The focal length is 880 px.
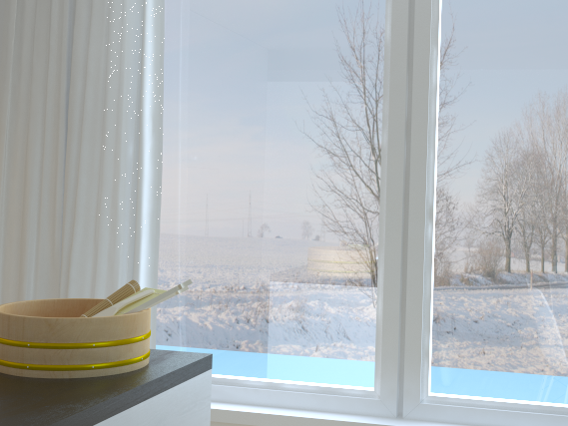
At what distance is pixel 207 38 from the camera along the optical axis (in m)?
3.62

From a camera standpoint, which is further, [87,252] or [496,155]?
[87,252]

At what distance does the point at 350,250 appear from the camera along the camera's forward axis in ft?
11.3

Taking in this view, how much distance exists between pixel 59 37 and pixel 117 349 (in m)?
1.90

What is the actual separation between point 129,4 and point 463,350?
1.88m

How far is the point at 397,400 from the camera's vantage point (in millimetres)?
3386

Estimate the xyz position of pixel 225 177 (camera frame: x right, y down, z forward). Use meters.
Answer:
(-0.24, -0.15, 3.60)

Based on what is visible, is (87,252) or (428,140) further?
(87,252)

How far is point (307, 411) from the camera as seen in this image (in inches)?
136

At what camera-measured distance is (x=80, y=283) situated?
11.7 ft

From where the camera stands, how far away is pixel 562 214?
126 inches

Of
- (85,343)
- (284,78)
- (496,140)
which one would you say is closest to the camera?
(85,343)

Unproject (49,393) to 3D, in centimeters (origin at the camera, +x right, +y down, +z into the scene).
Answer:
(-49, 38, 193)

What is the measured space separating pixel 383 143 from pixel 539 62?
66cm

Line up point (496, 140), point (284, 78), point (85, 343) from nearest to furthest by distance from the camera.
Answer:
point (85, 343)
point (496, 140)
point (284, 78)

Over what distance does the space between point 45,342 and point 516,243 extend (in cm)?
184

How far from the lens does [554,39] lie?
3193 millimetres

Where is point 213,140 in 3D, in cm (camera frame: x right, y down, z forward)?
(-29, -30, 362)

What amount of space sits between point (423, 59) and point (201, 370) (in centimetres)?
157

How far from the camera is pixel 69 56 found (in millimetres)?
3648

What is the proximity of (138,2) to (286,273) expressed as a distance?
1.24 m

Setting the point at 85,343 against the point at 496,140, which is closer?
the point at 85,343

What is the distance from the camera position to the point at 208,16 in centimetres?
362
